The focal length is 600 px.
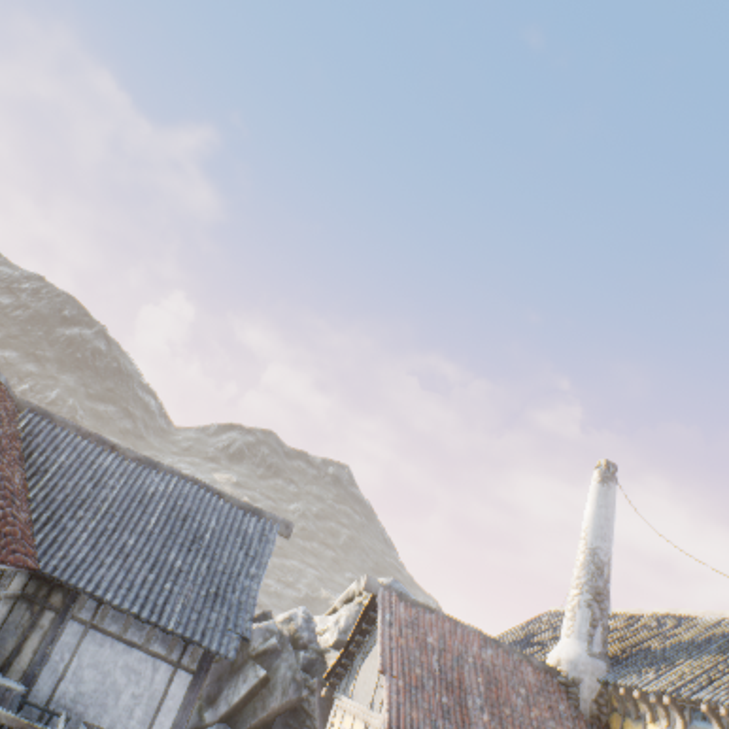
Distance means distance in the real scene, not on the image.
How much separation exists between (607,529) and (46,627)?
15.6 metres

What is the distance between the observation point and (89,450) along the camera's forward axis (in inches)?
592

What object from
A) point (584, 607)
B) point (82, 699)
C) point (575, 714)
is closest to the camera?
point (82, 699)

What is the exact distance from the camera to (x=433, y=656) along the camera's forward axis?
54.2 feet

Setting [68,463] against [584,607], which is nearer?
[68,463]

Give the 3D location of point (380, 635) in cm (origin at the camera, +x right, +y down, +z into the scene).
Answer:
(30, 645, 1604)

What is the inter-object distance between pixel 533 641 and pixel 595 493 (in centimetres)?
645

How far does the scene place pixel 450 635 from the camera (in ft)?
56.8

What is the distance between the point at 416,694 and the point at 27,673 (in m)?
8.35

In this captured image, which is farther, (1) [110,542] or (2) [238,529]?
(2) [238,529]

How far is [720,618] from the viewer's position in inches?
758

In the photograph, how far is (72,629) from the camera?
42.1ft

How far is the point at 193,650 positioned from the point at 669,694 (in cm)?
1088

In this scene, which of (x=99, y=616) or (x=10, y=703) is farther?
(x=99, y=616)

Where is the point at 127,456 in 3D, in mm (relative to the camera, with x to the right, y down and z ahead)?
(-6063, 2209, 15503)

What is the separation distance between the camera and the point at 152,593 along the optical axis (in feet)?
42.7

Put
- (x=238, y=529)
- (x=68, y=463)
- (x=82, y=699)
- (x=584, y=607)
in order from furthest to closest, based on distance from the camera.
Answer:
(x=584, y=607) > (x=238, y=529) > (x=68, y=463) > (x=82, y=699)

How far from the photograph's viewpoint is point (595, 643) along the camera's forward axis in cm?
1854

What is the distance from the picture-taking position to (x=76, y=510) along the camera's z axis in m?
13.6

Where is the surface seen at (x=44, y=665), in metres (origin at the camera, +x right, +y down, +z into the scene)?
(-6.31, 5.75, 12.48)

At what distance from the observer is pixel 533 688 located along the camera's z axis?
17.5 m

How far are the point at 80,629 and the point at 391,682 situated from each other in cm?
700

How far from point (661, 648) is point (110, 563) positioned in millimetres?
14825
